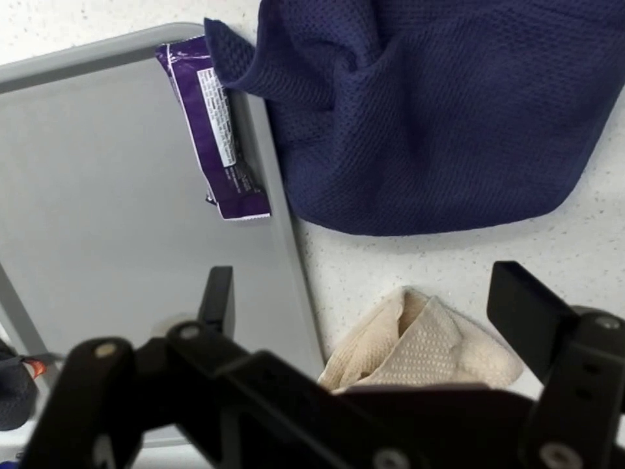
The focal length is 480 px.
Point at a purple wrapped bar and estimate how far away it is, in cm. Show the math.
Position in the image: (206, 131)
Edge pixels: (176, 42), (245, 218)
Size in pixels = sqrt((245 - 176)^2 + (218 - 42)^2) = 189 px
Real size: about 14.5 cm
Distance = focal length * real size / size in pixels = 480 * 14.5 / 189 = 36.8 cm
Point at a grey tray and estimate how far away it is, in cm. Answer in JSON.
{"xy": [99, 196], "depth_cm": 41.4}
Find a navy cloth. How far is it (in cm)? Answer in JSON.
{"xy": [437, 131], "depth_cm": 35.1}
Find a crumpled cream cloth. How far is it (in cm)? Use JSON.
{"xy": [424, 346], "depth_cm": 40.7}
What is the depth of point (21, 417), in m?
0.522
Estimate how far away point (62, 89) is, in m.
0.373
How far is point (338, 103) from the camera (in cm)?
31.3
